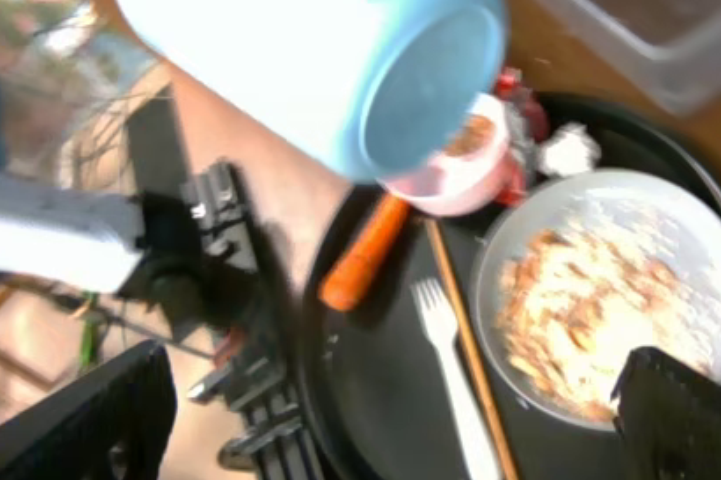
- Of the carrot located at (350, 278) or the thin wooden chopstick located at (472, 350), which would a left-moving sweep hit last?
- the carrot
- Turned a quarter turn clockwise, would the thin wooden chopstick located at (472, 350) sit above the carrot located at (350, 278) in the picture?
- no
